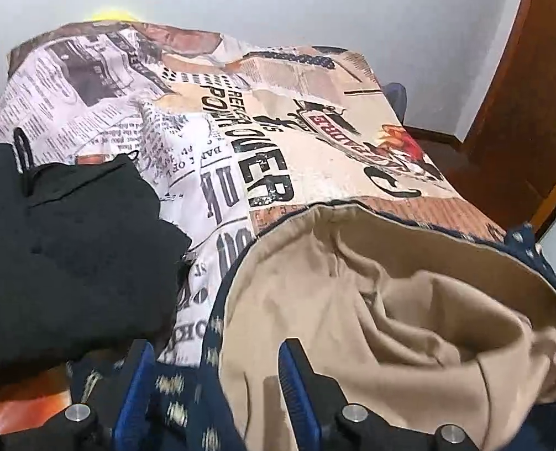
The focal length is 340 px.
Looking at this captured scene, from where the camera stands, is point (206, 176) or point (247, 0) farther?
point (247, 0)

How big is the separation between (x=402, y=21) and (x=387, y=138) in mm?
1250

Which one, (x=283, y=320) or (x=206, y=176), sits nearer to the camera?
(x=283, y=320)

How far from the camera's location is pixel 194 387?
151 mm

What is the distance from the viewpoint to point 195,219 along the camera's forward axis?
0.29 m

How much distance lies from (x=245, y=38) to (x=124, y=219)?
1269mm

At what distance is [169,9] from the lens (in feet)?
3.50

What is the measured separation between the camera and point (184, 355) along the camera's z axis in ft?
0.67

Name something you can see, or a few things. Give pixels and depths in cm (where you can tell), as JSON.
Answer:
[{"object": "bed", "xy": [272, 138], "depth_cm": 34.4}, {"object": "blue cloth", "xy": [193, 436]}, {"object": "black cloth", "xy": [17, 261], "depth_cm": 17.8}]

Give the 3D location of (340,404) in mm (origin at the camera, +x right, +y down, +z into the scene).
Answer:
(18, 46, 80)

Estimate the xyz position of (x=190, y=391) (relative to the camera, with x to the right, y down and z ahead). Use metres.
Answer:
(-0.041, 0.082, 0.149)

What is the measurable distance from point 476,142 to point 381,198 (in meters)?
2.09

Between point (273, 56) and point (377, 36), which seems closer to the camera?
point (273, 56)

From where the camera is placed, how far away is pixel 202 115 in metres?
0.40

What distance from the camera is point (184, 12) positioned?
1098mm

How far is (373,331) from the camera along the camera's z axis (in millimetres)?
184

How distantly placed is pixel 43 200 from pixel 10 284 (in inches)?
5.73

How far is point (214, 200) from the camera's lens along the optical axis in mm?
297
